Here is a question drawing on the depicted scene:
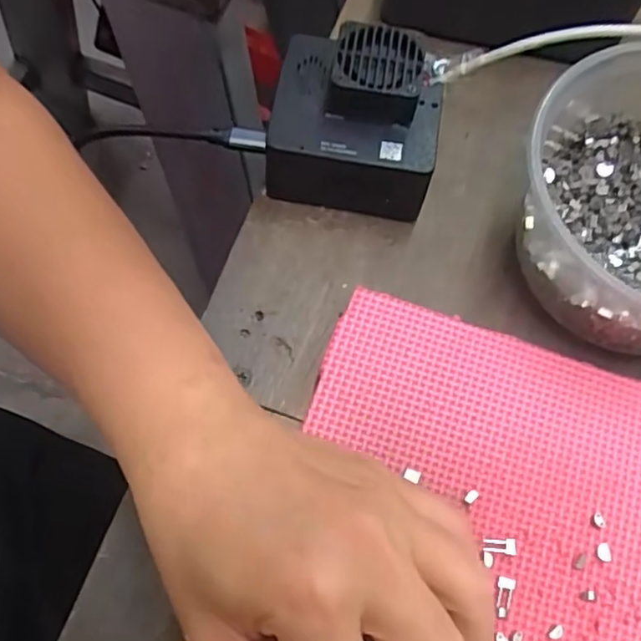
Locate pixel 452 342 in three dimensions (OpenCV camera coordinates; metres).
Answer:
(0.058, 0.012, 0.275)

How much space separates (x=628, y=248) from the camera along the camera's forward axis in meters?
0.32

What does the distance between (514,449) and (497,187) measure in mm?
153

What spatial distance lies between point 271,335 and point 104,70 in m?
0.94

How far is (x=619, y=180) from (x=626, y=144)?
18mm

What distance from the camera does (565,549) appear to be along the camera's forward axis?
232 millimetres

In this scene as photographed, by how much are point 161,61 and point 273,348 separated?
15.68 inches

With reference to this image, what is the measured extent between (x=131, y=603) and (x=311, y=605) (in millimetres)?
108

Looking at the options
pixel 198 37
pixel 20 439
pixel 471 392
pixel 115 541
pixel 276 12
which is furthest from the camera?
pixel 276 12

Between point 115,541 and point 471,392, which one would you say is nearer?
point 115,541

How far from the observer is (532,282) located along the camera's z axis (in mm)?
293

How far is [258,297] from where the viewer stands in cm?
29.7

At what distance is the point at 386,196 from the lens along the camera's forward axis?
0.31 metres

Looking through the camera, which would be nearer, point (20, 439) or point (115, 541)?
point (115, 541)

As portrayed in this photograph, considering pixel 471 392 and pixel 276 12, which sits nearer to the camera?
pixel 471 392

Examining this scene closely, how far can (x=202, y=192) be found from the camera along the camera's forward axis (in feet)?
2.13

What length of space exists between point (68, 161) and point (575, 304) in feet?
0.76

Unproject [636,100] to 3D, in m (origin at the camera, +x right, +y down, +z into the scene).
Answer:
(0.146, -0.096, 0.315)

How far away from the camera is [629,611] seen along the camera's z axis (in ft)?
0.73

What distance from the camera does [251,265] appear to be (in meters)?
0.31

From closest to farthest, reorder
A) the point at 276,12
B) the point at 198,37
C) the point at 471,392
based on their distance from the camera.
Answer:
the point at 471,392
the point at 198,37
the point at 276,12

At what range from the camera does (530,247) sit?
0.29 m

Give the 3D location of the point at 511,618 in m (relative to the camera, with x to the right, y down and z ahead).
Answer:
(0.074, 0.115, 0.218)
